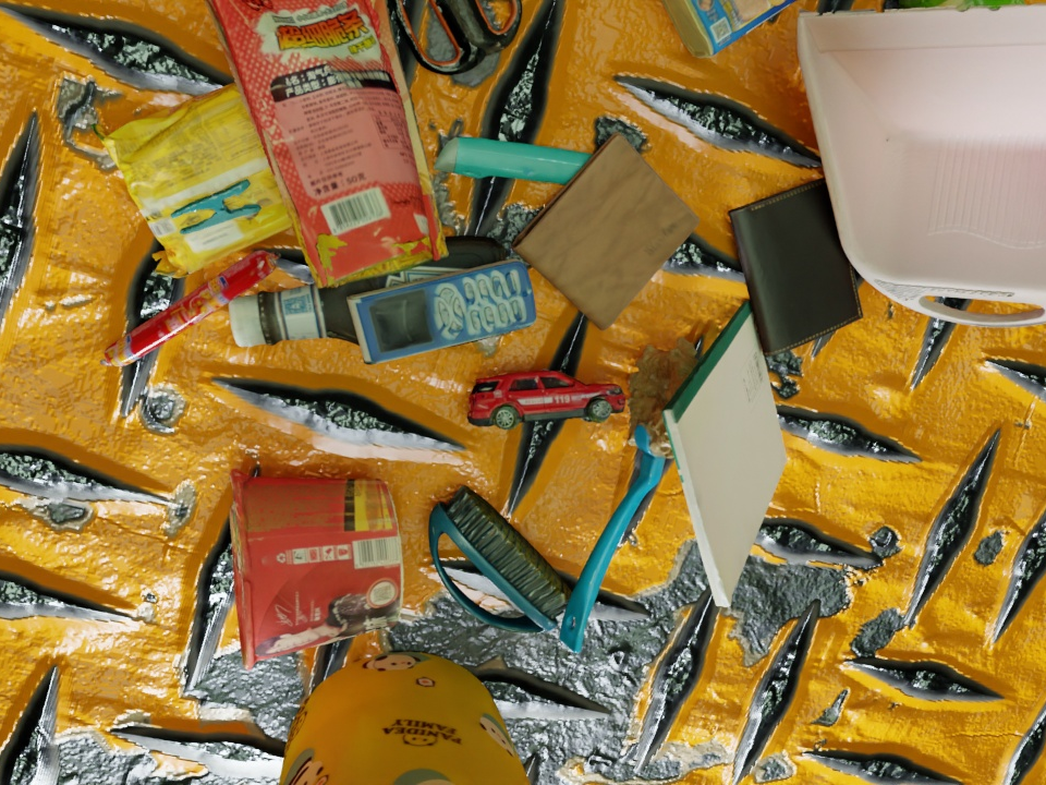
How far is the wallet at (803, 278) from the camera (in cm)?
78.7
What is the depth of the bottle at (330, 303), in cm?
71.4
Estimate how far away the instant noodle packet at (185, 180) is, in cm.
66.7
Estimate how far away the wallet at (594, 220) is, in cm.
74.3
